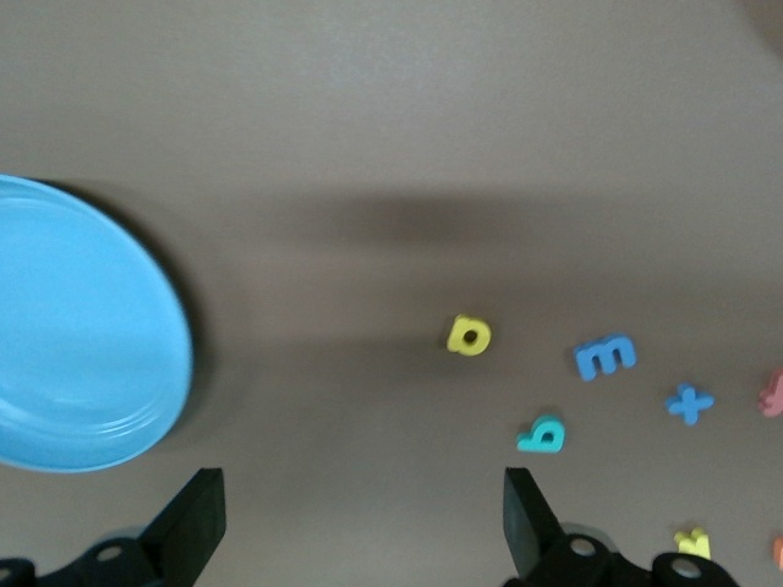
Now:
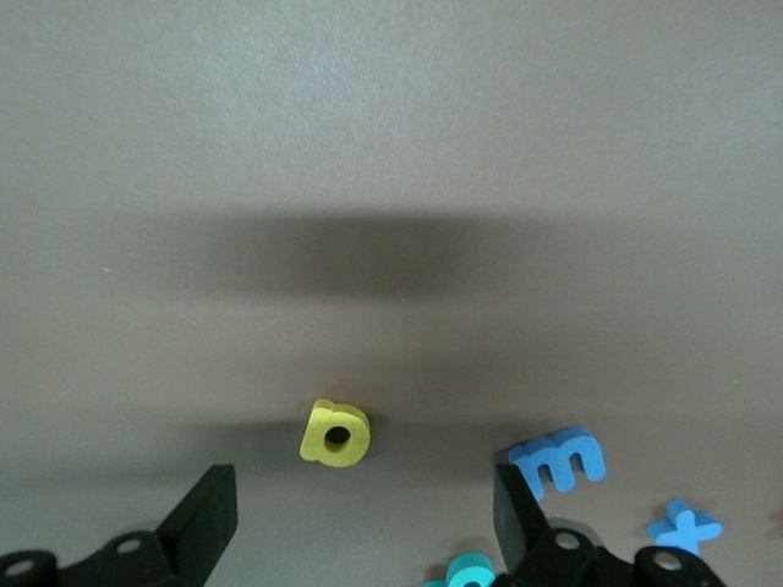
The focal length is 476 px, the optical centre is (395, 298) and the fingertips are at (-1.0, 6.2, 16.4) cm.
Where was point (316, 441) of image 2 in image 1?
[457, 339]
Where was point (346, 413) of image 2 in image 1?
[476, 322]
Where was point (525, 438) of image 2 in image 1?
[586, 338]
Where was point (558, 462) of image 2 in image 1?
[605, 355]
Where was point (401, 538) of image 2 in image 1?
[505, 404]
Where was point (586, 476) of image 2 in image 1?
[623, 364]
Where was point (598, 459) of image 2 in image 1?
[631, 353]
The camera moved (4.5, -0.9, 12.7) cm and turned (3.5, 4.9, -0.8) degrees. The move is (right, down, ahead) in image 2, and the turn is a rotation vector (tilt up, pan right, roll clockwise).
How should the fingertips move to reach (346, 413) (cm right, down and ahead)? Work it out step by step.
In image 1: (476, 322)
Lens distortion: small
Without the rotation = (476, 322) rotated by (-3.5, -4.9, 0.8) degrees = (434, 352)
Disparity in x = 434 - 346 = 88 px
Pixels from centre = 434 - 395 = 39 px
Depth = (focal length × move right - pixels from centre × move ahead) / disparity = (476 × 4.5 - 39 × 12.7) / 88 = (2142 - 495.3) / 88 = 1646.7 / 88 = 18.7 cm
Right of the camera = (x - centre x) × depth / focal length = (346 - 395) × 18.7 / 476 = -1.9 cm
Down from the camera = (y - centre y) × depth / focal length = (413 - 298) × 18.7 / 476 = 4.5 cm
From the fingertips = (right, down, depth) - fingertips = (-1.9, 4.5, 18.7) - (-1.0, 6.2, 16.4) = (-0.9, -1.7, 2.3) cm
Between the fingers? no
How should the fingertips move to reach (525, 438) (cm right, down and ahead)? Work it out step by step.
In image 1: (586, 338)
Lens distortion: small
Without the rotation = (586, 338) rotated by (-3.5, -4.9, 0.8) degrees = (541, 368)
Disparity in y = 368 - 438 = -70 px
Pixels from centre = 368 - 298 = 70 px
Depth = (focal length × move down - pixels from centre × move ahead) / disparity = (476 × (-0.9) - 70 × 12.7) / (-70) = (-428.4 - 889) / (-70) = -1317.4 / (-70) = 18.8 cm
Right of the camera = (x - centre x) × depth / focal length = (525 - 395) × 18.8 / 476 = 5.1 cm
Down from the camera = (y - centre y) × depth / focal length = (438 - 298) × 18.8 / 476 = 5.5 cm
From the fingertips = (right, down, depth) - fingertips = (5.1, 5.5, 18.8) - (-1.0, 6.2, 16.4) = (6.1, -0.7, 2.4) cm
Between the fingers? no
